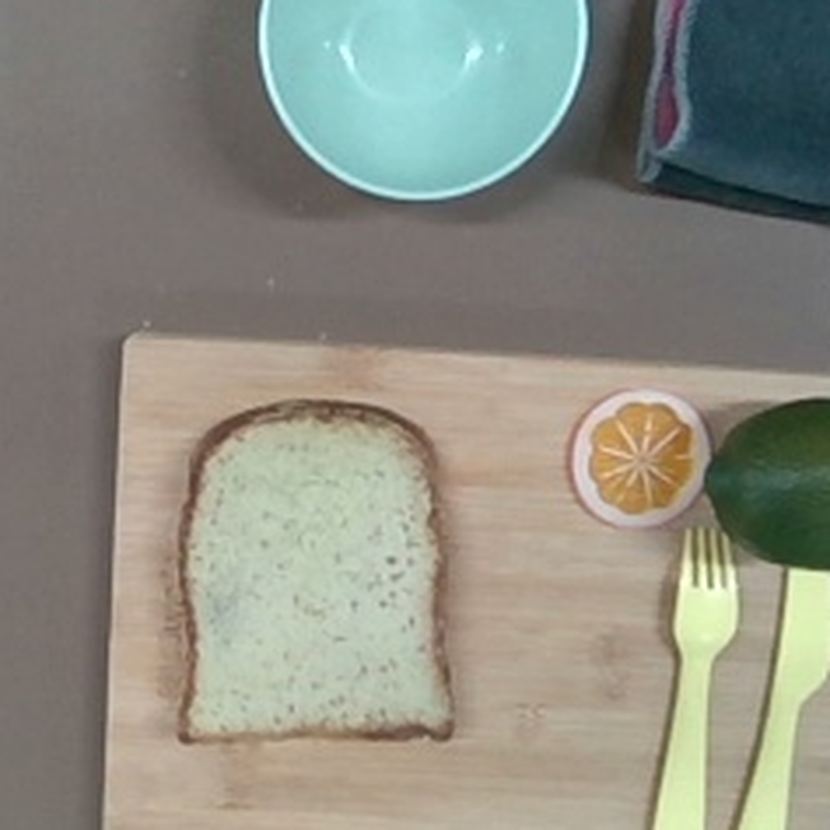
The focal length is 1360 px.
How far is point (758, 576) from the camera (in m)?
0.56
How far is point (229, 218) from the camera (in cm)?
56.2
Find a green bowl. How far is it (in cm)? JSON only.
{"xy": [425, 26], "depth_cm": 53.3}
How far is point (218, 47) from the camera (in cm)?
55.0
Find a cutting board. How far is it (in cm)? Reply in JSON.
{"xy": [555, 607], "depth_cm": 57.1}
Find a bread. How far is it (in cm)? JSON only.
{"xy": [306, 527], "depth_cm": 56.8}
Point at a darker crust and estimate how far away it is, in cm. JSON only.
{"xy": [323, 411], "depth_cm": 56.0}
